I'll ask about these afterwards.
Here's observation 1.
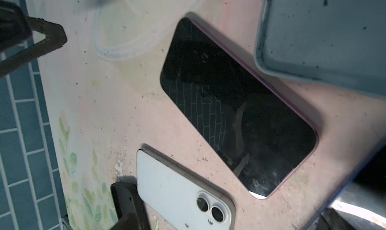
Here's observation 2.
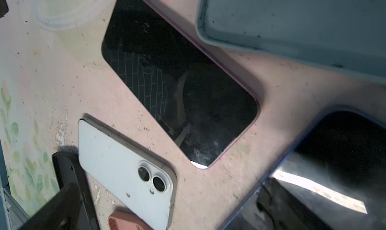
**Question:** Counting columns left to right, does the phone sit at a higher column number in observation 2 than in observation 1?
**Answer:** no

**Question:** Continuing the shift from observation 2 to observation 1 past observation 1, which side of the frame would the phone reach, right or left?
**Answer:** right

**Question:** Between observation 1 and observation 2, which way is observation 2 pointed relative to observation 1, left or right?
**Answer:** right

